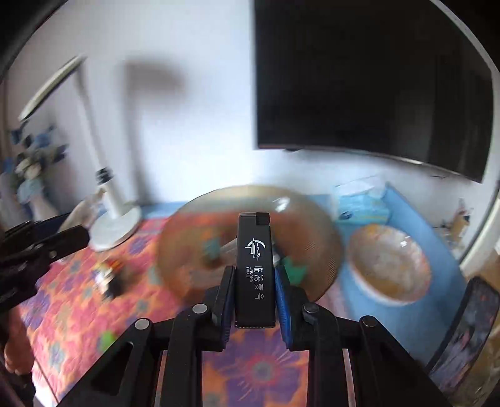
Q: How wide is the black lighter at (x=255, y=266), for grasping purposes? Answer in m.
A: about 0.023 m
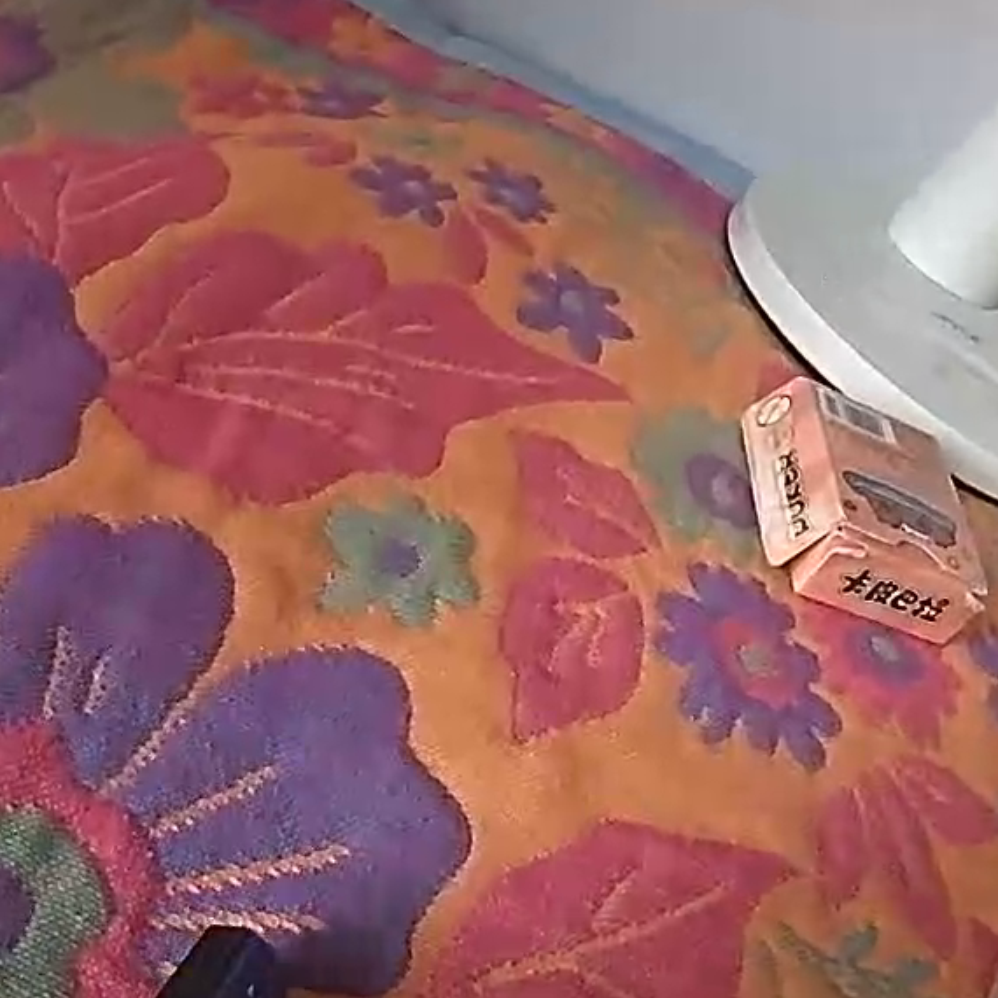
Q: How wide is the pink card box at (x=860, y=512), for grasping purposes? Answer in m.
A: about 0.057 m
